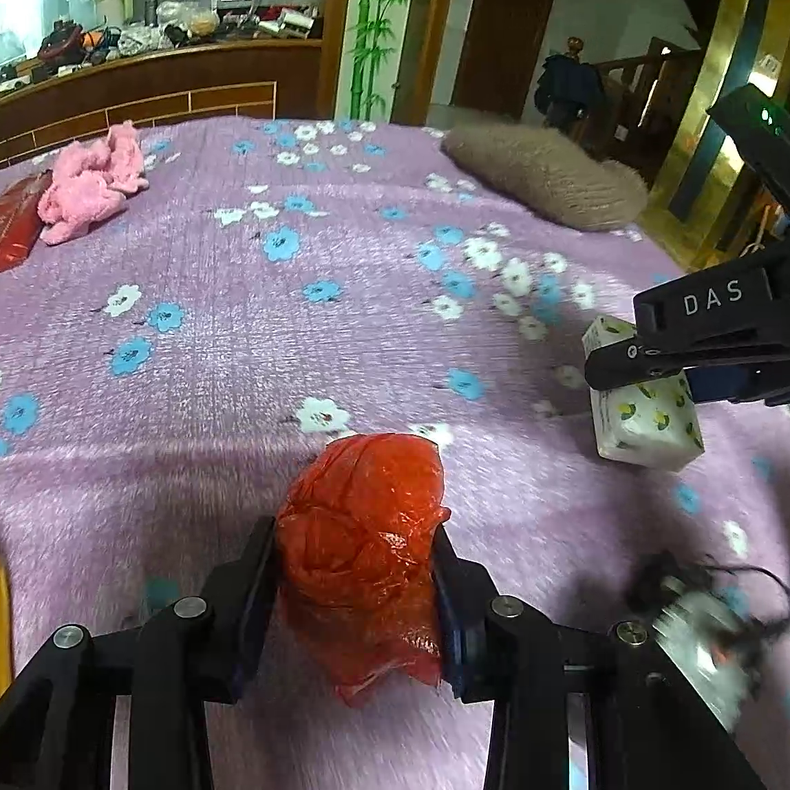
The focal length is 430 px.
- For this photo, is the pink cloth at [91, 176] or the brown cushion at [535, 167] closer to the camera? Reply in plain English.
- Going with the pink cloth.
- Which one is more in the foreground, the red plastic bag at [359, 518] or the purple flowered bedspread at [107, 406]? Reply in plain English.
- The red plastic bag, by the look of it.
- How wide must the gripper open to fit around the red plastic bag at [359, 518]? Reply in plain English.
- Something like 3.6 centimeters.
